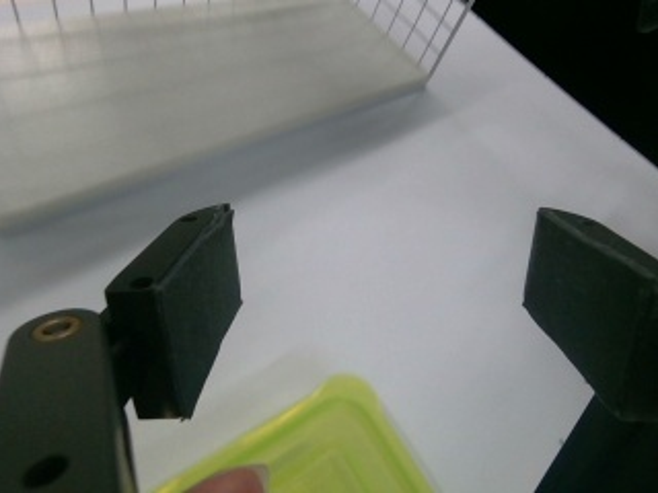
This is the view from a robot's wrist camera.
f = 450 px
Operator: Find a bare white board. Give the pixel, then the depth in inches.
Robot: (153, 93), 12.8 inches
Operator: distance from camera to the spot at (206, 298) (inches)?
Robot: Somewhere near 3.6 inches.
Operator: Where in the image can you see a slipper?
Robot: No slipper in view, so I can't say.
Operator: Measure how far the spot at (605, 206) and the spot at (529, 171) are from each other. Answer in inches.
Robot: Best guess: 3.6 inches.
